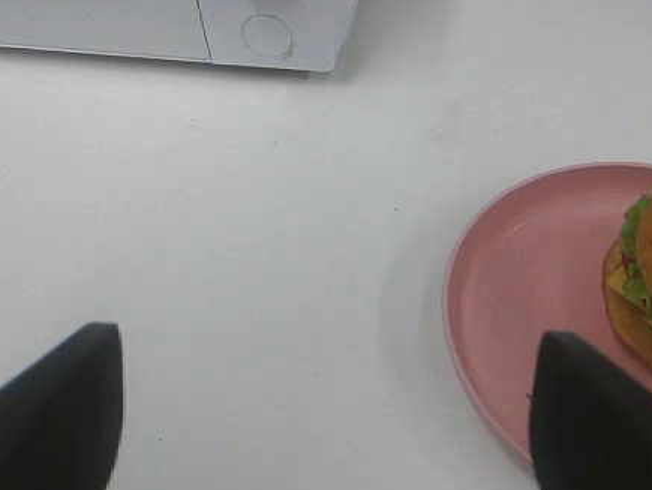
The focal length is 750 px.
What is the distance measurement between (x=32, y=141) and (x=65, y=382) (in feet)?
1.545

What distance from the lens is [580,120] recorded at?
1.616 ft

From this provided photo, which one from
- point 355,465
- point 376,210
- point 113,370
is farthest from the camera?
point 376,210

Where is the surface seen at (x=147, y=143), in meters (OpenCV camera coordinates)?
(-0.122, -0.070, 0.509)

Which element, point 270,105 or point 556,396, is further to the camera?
point 270,105

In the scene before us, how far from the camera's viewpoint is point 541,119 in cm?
49.6

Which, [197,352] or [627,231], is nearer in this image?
[627,231]

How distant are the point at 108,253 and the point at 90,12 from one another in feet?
0.620

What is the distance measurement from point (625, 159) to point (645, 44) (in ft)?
0.405

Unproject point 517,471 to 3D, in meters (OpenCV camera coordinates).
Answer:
(0.087, 0.103, 0.352)

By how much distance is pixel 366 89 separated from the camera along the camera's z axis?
0.530 metres

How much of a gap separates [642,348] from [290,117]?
0.273 m

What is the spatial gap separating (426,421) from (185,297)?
0.151 m

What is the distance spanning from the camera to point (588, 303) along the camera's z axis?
0.402 meters

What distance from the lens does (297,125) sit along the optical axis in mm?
512

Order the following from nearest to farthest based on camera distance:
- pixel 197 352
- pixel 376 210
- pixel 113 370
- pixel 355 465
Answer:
pixel 113 370
pixel 355 465
pixel 197 352
pixel 376 210

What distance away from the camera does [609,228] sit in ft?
1.415

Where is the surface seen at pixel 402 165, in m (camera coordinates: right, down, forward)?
(0.049, -0.051, 0.479)

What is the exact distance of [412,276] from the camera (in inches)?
16.68

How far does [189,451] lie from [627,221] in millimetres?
239

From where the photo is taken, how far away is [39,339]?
0.418 meters

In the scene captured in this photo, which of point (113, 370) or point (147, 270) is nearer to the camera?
point (113, 370)

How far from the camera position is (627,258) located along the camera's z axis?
35.7 centimetres
